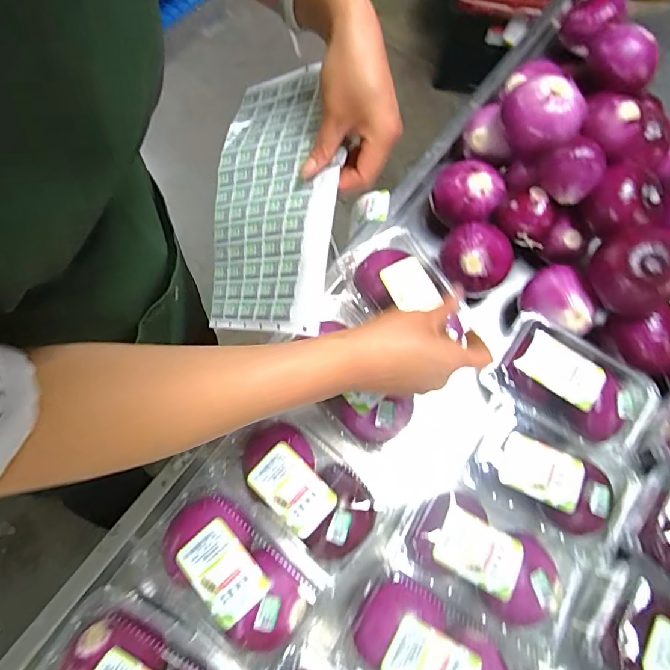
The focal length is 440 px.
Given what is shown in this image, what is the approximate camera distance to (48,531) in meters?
1.221

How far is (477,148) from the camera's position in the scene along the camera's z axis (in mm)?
584

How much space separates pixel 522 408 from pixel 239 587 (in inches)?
13.22

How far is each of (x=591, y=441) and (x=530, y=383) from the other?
9.0cm

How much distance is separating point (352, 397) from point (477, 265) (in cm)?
21.4

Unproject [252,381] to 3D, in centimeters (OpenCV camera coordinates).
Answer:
(-5.5, 3.1, 30.3)

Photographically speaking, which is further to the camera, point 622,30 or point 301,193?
point 622,30

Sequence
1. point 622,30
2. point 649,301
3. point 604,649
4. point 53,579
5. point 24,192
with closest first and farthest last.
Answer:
1. point 24,192
2. point 604,649
3. point 649,301
4. point 622,30
5. point 53,579

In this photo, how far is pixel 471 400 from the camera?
49.6 centimetres

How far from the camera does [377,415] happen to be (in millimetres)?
450

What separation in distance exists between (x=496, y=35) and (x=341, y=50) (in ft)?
4.427

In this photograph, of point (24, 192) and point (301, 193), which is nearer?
point (24, 192)

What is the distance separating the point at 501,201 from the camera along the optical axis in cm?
54.8

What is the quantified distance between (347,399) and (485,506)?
0.178 m

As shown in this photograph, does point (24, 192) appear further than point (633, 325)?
No

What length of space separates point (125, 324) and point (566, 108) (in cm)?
51.4

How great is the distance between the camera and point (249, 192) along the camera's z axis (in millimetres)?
455

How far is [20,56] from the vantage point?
0.160m

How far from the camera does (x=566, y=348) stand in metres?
0.471

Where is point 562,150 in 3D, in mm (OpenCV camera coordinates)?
(251, -203, 471)

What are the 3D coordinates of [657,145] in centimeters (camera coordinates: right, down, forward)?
(39.5, -23.2, 51.7)

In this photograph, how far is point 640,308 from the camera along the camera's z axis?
0.470 metres

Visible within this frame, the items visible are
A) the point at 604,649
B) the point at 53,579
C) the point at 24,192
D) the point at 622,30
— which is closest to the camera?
the point at 24,192
